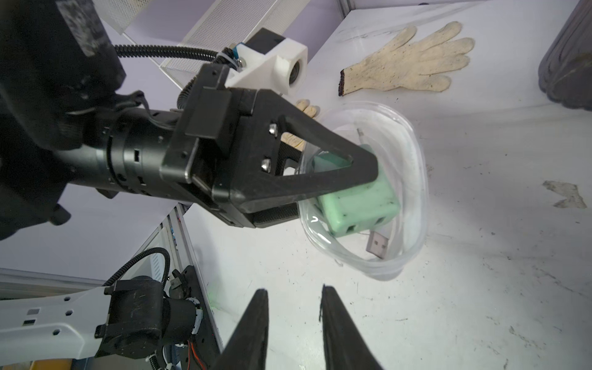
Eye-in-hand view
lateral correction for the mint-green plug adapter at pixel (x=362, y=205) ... Right.
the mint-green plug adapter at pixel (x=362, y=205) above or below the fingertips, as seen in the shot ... Above.
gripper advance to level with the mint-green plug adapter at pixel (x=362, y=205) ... 0.04 metres.
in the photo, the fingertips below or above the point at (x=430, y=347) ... Above.
